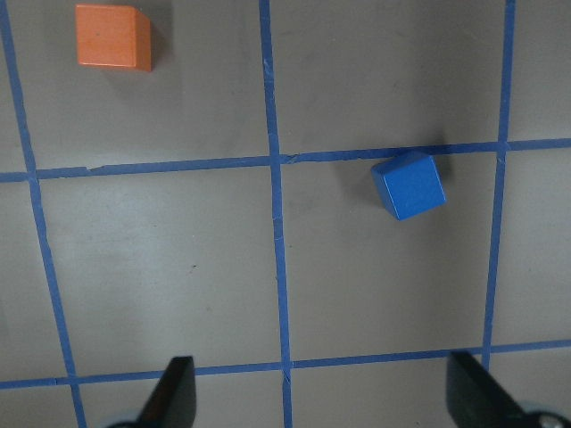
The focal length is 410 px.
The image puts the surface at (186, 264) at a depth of 446 mm.
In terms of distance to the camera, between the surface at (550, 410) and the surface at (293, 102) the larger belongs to the surface at (550, 410).
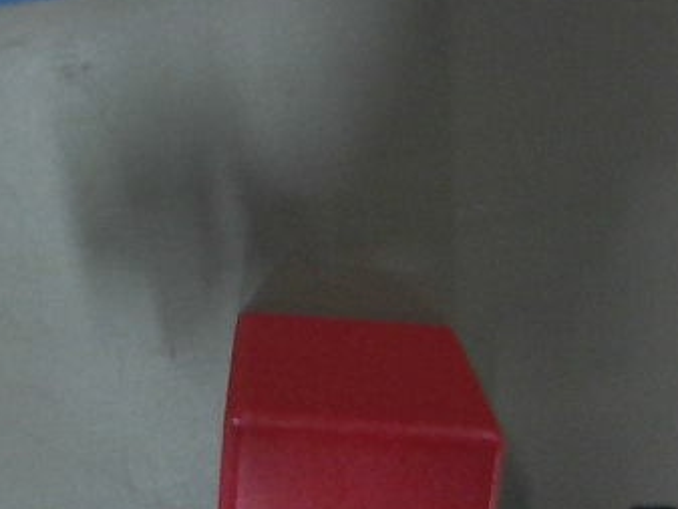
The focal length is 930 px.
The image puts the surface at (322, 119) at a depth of 171 mm.
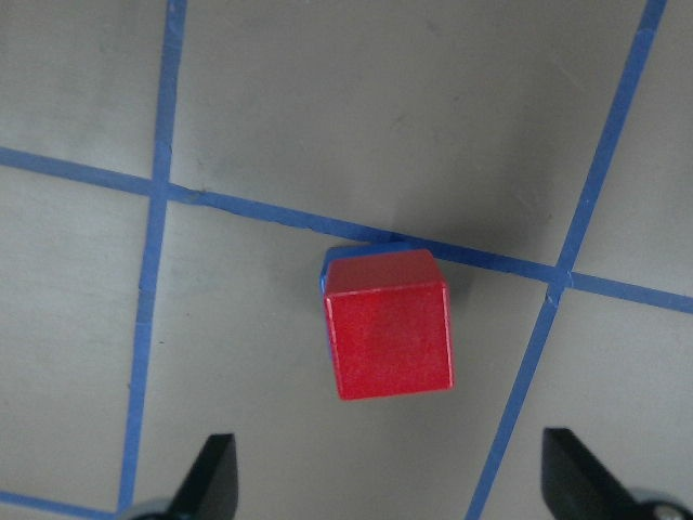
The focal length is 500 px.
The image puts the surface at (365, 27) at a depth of 257 mm.
